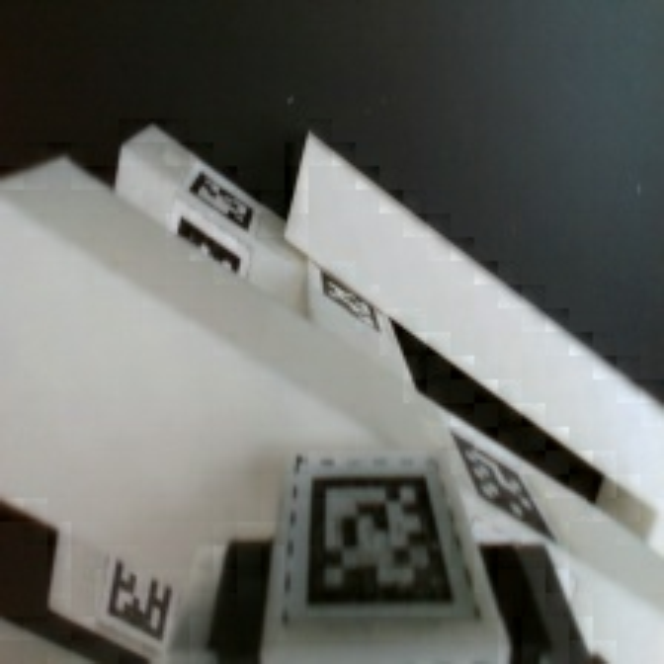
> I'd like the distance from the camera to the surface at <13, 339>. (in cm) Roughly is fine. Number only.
8
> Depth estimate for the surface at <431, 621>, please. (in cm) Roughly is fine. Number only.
6
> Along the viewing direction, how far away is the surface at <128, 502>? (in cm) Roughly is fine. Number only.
9
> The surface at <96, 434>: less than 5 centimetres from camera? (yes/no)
No
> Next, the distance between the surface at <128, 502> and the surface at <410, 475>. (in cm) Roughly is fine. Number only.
5
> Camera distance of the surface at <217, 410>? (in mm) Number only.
89
